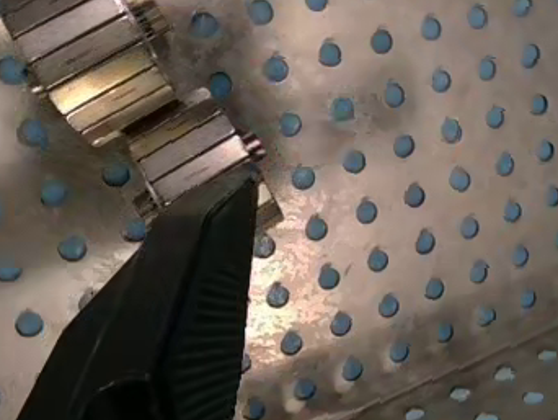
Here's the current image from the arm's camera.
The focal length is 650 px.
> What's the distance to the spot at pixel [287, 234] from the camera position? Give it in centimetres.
18.6 cm
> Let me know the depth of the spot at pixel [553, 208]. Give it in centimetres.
20.2 cm
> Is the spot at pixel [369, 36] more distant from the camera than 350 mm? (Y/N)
N
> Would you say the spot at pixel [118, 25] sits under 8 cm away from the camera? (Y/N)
N
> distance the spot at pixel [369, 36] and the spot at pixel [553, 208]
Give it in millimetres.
84 mm
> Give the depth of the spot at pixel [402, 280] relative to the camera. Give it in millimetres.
196 mm
